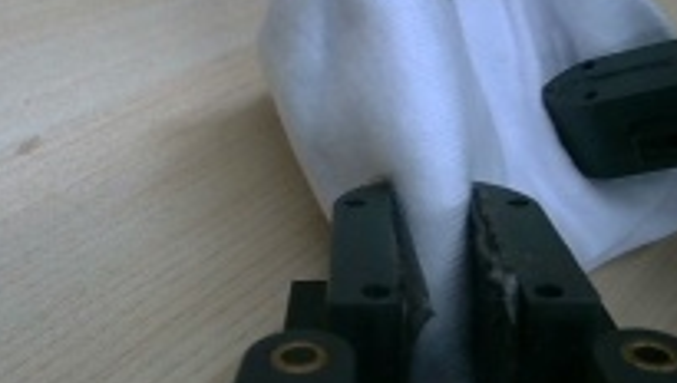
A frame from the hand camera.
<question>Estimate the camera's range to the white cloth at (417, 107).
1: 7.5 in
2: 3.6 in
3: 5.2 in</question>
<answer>2</answer>
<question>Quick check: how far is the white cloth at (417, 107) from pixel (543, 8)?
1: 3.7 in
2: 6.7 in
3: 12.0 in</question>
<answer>1</answer>
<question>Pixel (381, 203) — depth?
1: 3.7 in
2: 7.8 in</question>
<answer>1</answer>
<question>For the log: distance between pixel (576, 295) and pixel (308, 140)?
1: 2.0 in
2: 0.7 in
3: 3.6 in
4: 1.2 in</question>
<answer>1</answer>
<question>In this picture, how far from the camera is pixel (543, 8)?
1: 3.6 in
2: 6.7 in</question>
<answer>2</answer>
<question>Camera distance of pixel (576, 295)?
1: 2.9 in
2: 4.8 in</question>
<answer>1</answer>
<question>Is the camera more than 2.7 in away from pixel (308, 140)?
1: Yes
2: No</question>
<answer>1</answer>
